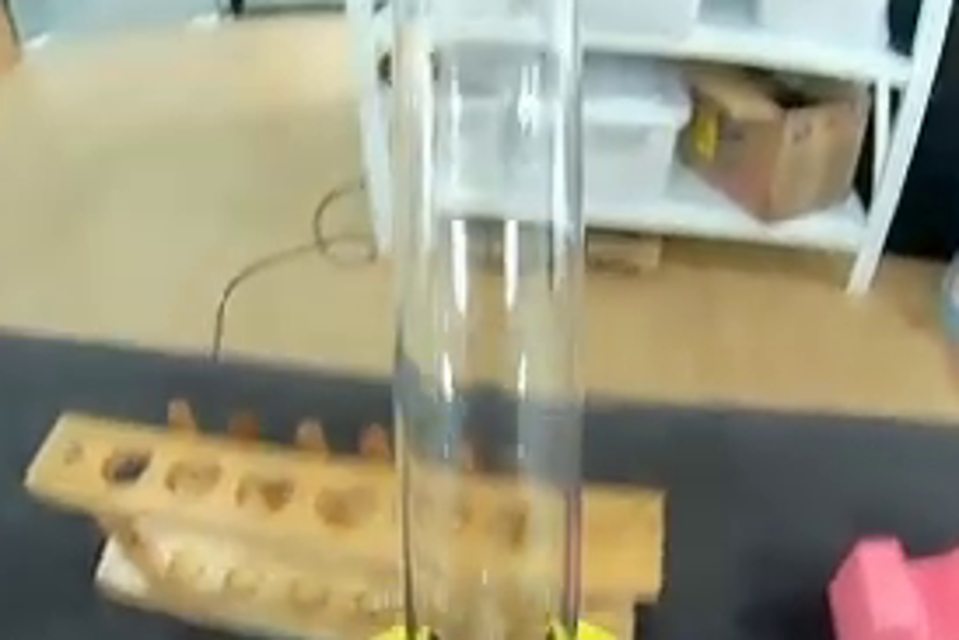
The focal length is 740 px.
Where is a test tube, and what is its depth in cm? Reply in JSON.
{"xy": [484, 117], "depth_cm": 8.9}
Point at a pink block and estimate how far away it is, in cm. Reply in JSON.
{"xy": [946, 606], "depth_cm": 27.1}
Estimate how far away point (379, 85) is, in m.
1.428
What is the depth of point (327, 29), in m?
2.937
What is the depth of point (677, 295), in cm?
163.6
